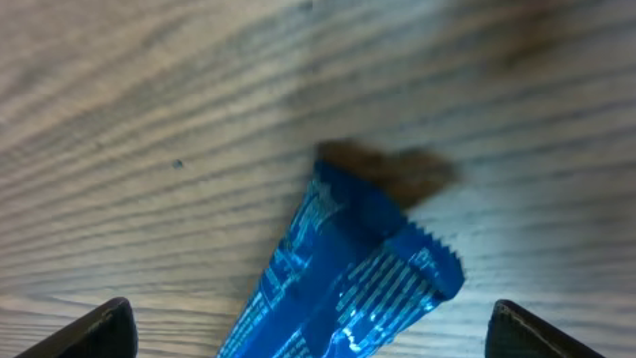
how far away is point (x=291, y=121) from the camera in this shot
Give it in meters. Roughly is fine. about 0.15 meters
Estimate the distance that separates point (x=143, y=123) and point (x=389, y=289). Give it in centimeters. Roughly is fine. about 11 centimeters
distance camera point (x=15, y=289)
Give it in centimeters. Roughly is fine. about 26 centimeters
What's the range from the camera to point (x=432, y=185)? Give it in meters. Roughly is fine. about 0.15 meters
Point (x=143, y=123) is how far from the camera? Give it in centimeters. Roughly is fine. about 17 centimeters
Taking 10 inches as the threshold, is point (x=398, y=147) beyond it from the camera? no
